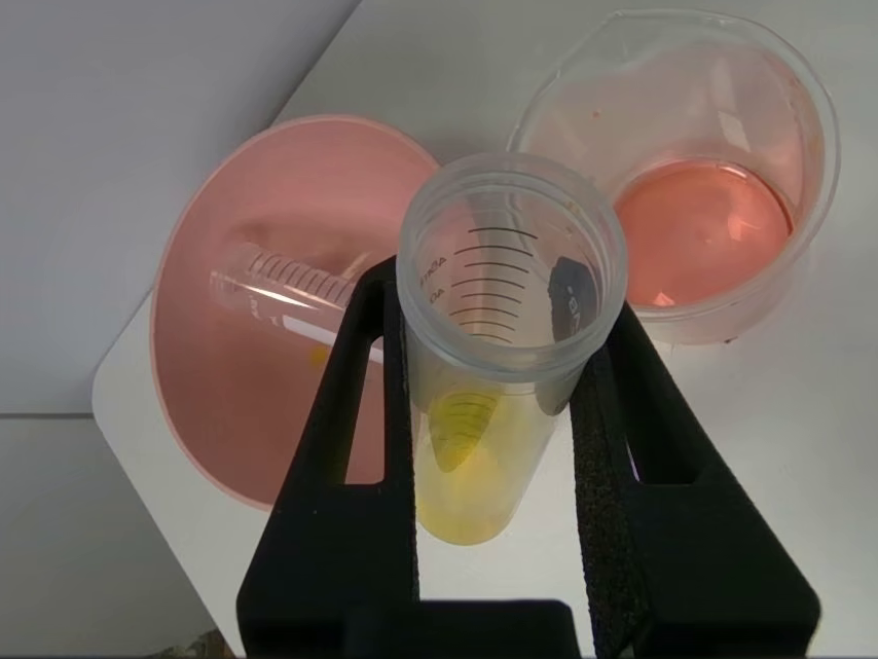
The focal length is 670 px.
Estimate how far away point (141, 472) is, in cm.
37.3
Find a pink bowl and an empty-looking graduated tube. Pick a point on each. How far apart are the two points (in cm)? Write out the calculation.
Pink bowl: at (305, 196), depth ≈ 29.6 cm
Empty-looking graduated tube: at (269, 286), depth ≈ 28.0 cm
Offset across the image ≈ 4.2 cm
Depth offset = 29.6 - 28.0 = 1.6 cm
Straight-line distance = √(offset across the image² + depth offset²) = √(4.2² + 1.6²) = 4.5 cm
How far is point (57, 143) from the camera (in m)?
0.290
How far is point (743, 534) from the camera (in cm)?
7.0
